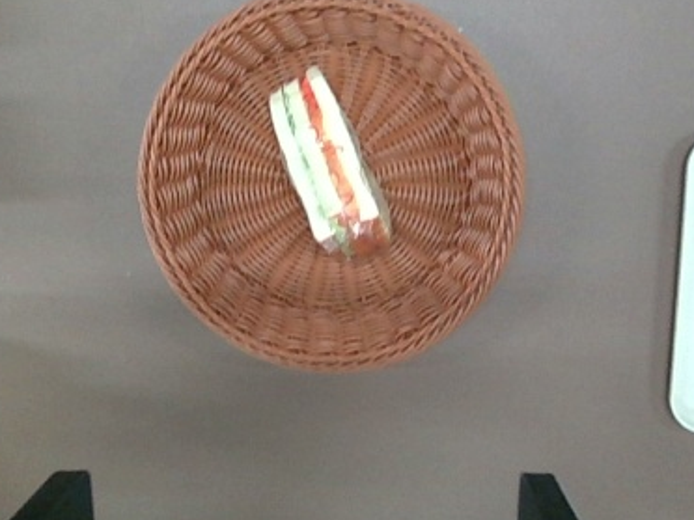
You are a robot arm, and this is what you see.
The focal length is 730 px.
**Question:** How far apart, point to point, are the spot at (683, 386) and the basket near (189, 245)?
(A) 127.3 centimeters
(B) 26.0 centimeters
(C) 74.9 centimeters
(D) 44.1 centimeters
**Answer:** D

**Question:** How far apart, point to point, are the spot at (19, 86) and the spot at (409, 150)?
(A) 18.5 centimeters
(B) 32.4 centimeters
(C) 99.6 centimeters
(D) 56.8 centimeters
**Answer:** B

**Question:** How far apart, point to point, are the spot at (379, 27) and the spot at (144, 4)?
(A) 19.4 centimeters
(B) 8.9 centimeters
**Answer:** A

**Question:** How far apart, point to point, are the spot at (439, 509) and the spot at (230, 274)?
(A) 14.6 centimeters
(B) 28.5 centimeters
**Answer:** B

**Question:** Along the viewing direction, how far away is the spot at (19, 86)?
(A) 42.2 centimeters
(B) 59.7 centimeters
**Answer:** B

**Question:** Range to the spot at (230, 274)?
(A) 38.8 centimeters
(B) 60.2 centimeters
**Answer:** B

